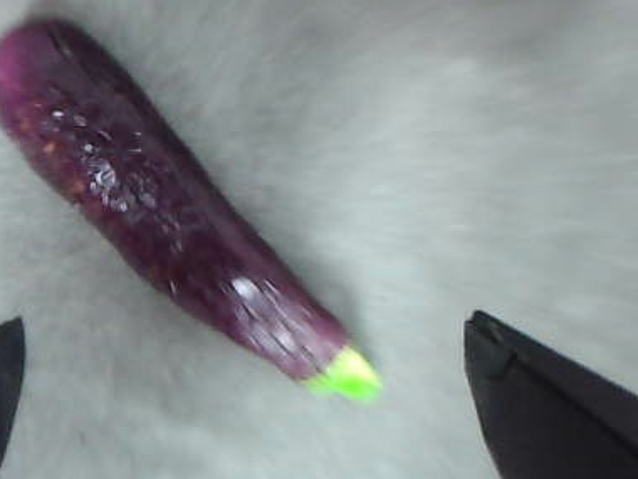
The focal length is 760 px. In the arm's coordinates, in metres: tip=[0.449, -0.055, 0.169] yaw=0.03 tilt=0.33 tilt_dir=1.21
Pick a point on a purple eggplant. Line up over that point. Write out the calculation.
Purple eggplant: pixel (158, 217)
Where the gripper would land: (203, 251)
Offset right in the image: about -0.014 m
Offset up in the image: about 0.011 m
Image right, in the arm's axes = (cos(yaw), sin(yaw)) = (cos(0.03), sin(0.03)) = (1.000, 0.030)
Image up, in the arm's axes = (-sin(yaw), cos(yaw)) = (-0.030, 1.000)
Move = offset right * image right + offset up * image up = -0.014 * (1.000, 0.030) + 0.011 * (-0.030, 1.000) = (-0.014, 0.011) m
New position = tip + move = (0.449, -0.055) + (-0.014, 0.011) = (0.435, -0.044) m
Length of the move = sqrt((-0.014)^2 + 0.011^2) = 0.018 m
Already lined up (within 0.02 m)? 0.018 < 0.02, so yes
